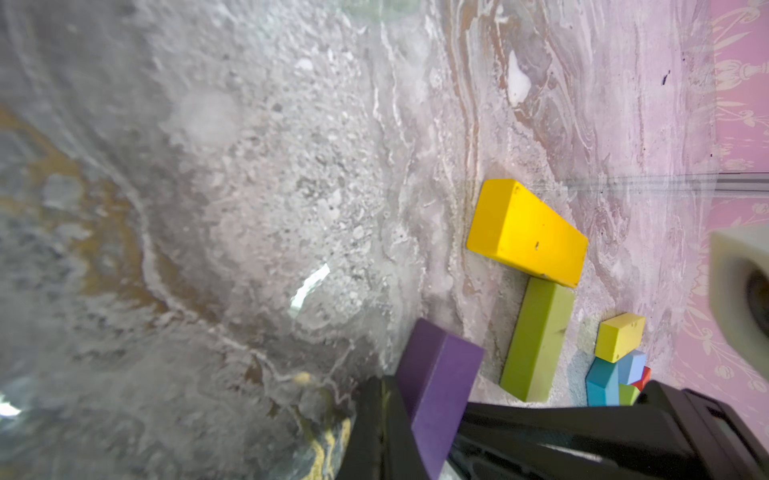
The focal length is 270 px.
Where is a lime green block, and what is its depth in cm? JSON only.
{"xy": [548, 301], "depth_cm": 14.2}
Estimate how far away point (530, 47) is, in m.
0.13
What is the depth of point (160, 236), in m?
0.06
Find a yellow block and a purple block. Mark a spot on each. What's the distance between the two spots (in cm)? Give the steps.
Yellow block: at (519, 234), depth ≈ 11.3 cm
Purple block: at (439, 365), depth ≈ 9.4 cm
Gap across the image ≈ 5.7 cm
Depth gap = 11.3 − 9.4 = 1.9 cm
Total distance = √(gap across the image² + depth gap²) = √(5.7² + 1.9²) = 6.0 cm
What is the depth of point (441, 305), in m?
0.11
